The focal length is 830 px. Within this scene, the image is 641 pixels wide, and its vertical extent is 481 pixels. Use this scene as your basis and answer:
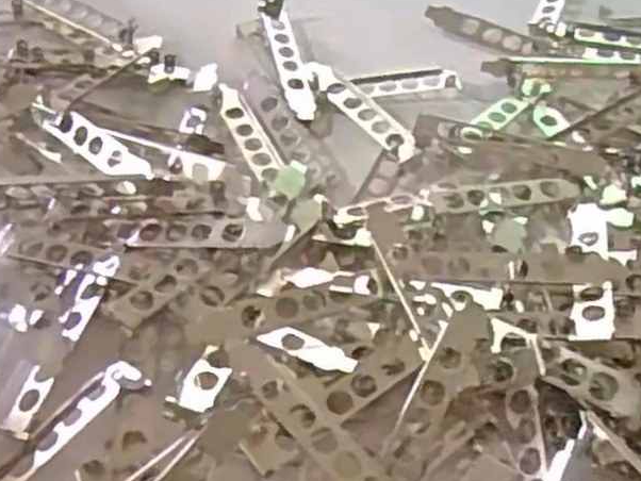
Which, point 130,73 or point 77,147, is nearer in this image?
point 77,147

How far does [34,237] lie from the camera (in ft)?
1.54

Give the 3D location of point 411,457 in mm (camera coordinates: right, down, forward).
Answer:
(44, 105, 404)

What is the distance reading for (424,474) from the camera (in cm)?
40.5

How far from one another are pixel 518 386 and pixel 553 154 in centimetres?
18.1

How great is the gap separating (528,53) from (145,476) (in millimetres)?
410

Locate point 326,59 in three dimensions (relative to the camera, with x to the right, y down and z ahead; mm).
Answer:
(4, -133, 601)

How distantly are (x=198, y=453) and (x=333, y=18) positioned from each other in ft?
1.25

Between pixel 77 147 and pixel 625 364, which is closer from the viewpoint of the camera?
pixel 625 364

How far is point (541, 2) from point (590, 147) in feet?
0.60

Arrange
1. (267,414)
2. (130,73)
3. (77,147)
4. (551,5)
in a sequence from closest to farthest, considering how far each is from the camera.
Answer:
1. (267,414)
2. (77,147)
3. (130,73)
4. (551,5)

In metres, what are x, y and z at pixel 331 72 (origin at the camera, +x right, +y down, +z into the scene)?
(0.008, -0.119, 0.585)

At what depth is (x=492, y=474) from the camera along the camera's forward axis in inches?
15.71

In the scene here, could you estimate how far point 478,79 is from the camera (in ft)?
1.95

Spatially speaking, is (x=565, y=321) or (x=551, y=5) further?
(x=551, y=5)

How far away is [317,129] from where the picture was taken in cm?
56.4

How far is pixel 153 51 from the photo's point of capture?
0.58 meters

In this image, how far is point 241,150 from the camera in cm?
54.3

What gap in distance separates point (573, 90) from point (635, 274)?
0.18 metres

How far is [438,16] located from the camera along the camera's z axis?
641mm

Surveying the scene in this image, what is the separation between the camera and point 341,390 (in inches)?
15.81

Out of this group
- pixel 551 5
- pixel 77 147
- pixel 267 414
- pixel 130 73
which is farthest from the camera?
pixel 551 5

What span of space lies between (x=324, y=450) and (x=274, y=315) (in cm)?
8.2
